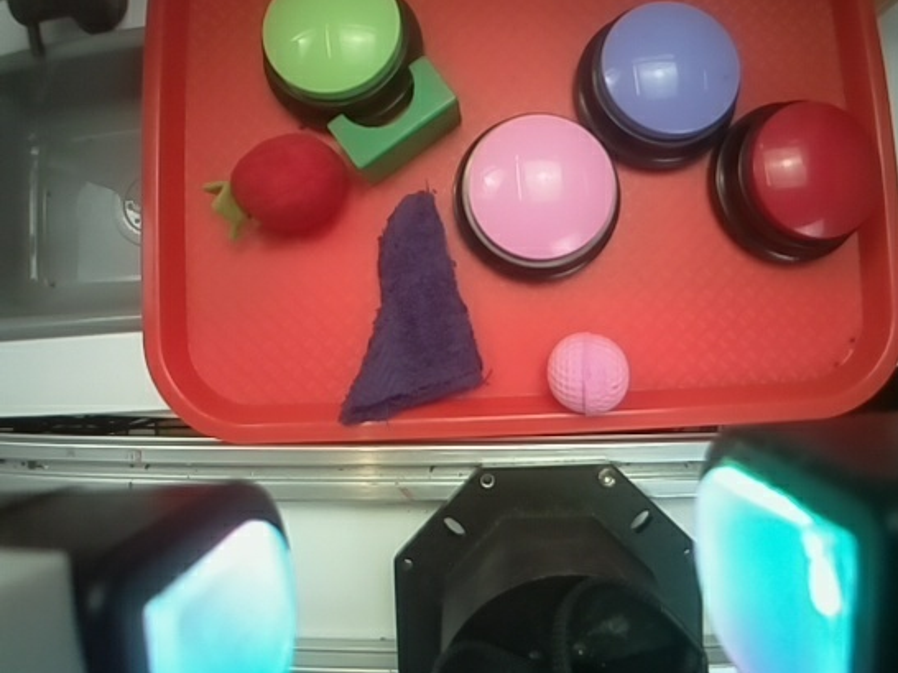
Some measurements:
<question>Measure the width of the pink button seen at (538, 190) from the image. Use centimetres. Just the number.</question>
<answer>7.7</answer>
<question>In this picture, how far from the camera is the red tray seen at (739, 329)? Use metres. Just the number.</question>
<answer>0.288</answer>
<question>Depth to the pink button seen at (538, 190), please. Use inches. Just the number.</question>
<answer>10.1</answer>
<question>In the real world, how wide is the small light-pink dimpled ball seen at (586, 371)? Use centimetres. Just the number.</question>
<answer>3.9</answer>
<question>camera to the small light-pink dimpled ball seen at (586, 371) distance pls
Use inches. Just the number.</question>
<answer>10.2</answer>
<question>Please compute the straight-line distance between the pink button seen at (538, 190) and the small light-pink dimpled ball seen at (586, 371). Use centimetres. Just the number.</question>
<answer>8.9</answer>
